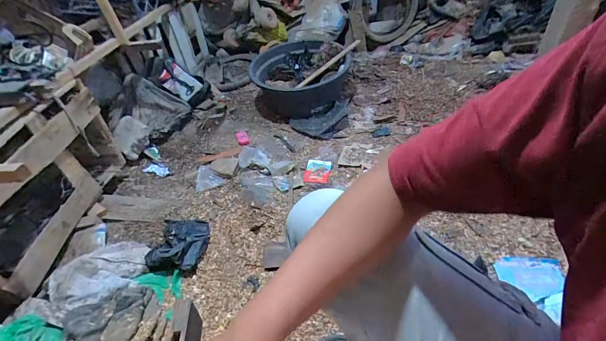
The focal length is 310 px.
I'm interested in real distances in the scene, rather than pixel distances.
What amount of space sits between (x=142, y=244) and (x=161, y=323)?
1.173 feet

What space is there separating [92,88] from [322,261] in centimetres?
211.9

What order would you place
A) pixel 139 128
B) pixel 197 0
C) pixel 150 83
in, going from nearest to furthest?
pixel 139 128
pixel 150 83
pixel 197 0

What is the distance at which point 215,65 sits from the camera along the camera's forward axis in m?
2.262

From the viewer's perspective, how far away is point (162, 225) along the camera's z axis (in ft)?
3.656

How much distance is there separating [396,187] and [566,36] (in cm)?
135.7

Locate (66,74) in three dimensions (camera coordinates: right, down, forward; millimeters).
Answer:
(-806, -326, 1055)

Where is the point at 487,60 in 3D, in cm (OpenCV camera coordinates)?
(120.1, -71.9, 202.1)

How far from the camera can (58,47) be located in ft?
3.541

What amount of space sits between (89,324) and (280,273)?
24.06 inches

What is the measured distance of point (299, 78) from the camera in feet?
5.669

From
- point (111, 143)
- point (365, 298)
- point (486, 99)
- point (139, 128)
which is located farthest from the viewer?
point (139, 128)

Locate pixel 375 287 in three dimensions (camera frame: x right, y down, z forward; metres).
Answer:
(0.091, 0.147, 0.388)

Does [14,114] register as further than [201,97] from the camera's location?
No

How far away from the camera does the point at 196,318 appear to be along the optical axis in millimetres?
552

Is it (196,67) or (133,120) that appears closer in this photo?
(133,120)

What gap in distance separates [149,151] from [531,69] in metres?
1.552

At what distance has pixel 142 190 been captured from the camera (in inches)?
50.07

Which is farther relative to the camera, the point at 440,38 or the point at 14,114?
the point at 440,38

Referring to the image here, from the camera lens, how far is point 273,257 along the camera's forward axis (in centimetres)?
90.6

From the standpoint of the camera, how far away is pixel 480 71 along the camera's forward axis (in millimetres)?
1886

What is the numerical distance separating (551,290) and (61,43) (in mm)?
1656

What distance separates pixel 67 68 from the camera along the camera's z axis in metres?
1.091
